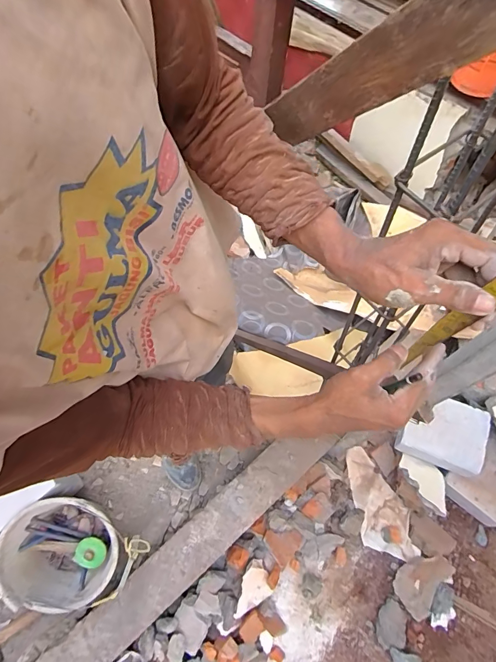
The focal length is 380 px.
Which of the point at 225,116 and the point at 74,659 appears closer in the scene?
the point at 225,116

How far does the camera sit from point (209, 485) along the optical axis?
1285 mm

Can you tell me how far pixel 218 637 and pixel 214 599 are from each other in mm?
96

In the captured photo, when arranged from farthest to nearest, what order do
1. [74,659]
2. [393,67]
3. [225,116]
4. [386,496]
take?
[386,496] → [74,659] → [225,116] → [393,67]

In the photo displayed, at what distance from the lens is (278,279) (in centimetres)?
151.7

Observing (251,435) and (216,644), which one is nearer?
(251,435)

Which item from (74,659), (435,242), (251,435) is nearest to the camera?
(435,242)

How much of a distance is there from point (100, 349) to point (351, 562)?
1.21 metres

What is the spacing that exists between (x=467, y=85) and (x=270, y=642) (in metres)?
1.75

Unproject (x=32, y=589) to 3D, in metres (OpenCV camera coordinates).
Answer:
(-0.570, 0.682, 0.999)

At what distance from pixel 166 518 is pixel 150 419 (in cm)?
99.0

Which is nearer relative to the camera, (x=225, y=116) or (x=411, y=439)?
(x=225, y=116)

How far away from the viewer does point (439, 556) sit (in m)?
1.14

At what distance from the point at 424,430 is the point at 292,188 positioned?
3.454 ft

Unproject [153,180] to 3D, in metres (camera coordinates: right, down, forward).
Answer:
(-0.069, -0.111, 0.279)

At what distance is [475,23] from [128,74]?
0.654 feet

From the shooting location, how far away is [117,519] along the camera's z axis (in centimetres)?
120.7

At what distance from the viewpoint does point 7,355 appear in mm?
221

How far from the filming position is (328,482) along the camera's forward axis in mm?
1276

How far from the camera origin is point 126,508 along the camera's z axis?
1235 millimetres

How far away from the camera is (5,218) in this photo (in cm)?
18.8

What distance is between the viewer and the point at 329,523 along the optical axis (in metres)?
1.23

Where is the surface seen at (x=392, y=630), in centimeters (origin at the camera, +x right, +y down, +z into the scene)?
(40.9, 84.7, 106.9)
